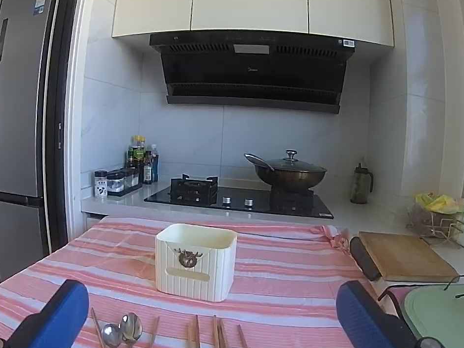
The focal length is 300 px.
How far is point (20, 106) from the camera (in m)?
1.08
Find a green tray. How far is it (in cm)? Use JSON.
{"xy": [427, 309], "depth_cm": 41.1}
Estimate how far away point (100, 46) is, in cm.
113.7
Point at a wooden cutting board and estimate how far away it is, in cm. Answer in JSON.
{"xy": [402, 258], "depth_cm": 63.6}
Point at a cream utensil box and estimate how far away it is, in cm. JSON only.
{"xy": [195, 258], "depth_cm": 59.3}
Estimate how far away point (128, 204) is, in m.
1.13
